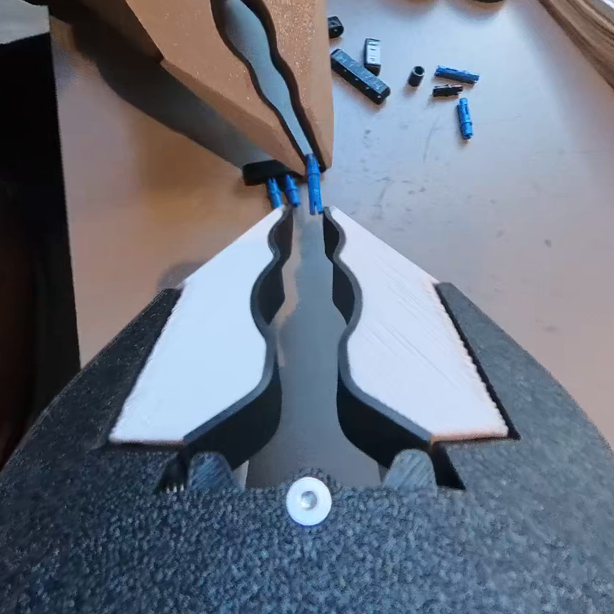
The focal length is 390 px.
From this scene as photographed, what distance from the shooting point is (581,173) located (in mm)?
198

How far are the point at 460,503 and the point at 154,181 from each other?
6.68 inches

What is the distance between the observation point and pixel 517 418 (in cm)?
6.9

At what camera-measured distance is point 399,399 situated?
0.237 ft

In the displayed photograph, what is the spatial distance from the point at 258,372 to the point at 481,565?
43 millimetres

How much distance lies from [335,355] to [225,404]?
0.318ft

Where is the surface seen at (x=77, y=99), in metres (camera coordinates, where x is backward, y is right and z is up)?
(-0.178, -0.111, 0.101)

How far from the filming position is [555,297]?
18.0 centimetres

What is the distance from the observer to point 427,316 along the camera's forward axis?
8.8 centimetres

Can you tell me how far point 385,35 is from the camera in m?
0.21

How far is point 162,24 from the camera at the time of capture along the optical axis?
4.49 inches

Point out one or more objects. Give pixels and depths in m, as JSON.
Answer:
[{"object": "grey counter", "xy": [502, 264], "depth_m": 0.181}]

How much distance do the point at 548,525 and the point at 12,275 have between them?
25.7cm

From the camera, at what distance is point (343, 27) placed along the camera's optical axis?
197 mm

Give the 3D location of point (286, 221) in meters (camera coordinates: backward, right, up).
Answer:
(-0.122, -0.007, 0.028)
